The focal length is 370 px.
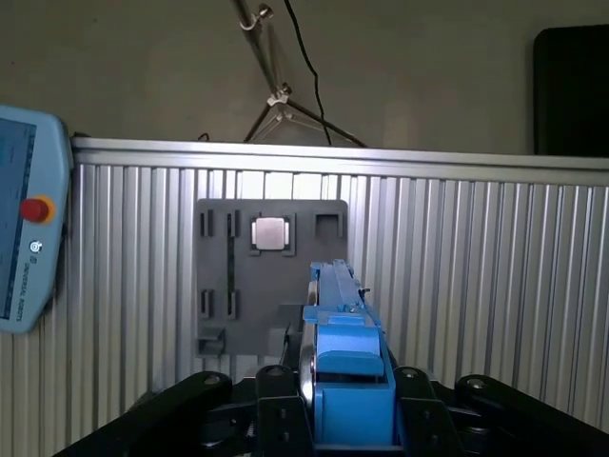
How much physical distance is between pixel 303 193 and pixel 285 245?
7.5cm

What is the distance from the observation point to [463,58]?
4.241 feet

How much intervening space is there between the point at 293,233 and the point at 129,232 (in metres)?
0.232

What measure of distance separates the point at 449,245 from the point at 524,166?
148mm

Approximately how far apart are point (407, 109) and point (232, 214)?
3.340 feet

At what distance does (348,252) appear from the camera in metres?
0.515

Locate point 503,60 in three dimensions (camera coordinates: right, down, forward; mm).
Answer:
(691, -595, 1290)

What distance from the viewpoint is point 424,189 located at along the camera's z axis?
507 mm

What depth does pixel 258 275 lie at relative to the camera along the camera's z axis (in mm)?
511

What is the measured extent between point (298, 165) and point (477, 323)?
330 millimetres

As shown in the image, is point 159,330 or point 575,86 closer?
point 159,330

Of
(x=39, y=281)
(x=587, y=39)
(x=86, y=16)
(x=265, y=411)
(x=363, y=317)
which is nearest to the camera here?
(x=265, y=411)

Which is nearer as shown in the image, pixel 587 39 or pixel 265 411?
pixel 265 411

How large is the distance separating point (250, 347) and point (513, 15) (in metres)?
1.431

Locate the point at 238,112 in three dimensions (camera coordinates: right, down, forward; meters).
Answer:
(-0.239, -0.415, 1.310)

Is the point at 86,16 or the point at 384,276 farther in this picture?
the point at 86,16

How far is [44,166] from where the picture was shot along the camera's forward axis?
0.475 m

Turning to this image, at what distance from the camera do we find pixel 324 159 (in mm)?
509

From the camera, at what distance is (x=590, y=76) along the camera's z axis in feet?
3.971

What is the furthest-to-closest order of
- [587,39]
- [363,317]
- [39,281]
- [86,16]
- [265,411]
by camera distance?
[86,16]
[587,39]
[39,281]
[363,317]
[265,411]

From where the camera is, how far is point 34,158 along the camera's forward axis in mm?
475

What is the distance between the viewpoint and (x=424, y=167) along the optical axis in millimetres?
507

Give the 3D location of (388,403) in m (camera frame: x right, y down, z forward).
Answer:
(0.021, 0.044, 0.094)
